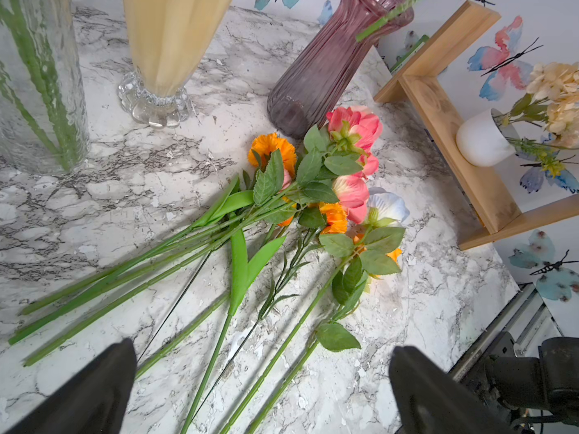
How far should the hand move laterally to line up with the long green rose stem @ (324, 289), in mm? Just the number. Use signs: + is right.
+83
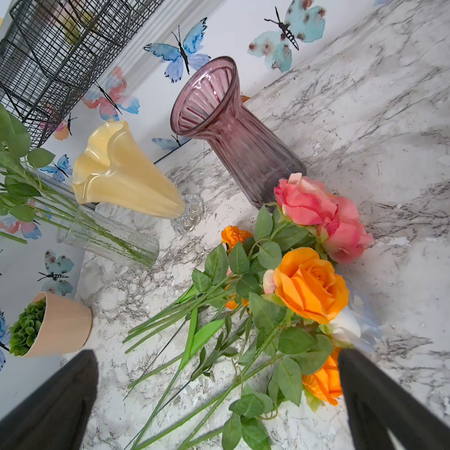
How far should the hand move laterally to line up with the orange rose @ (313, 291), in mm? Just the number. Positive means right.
+94
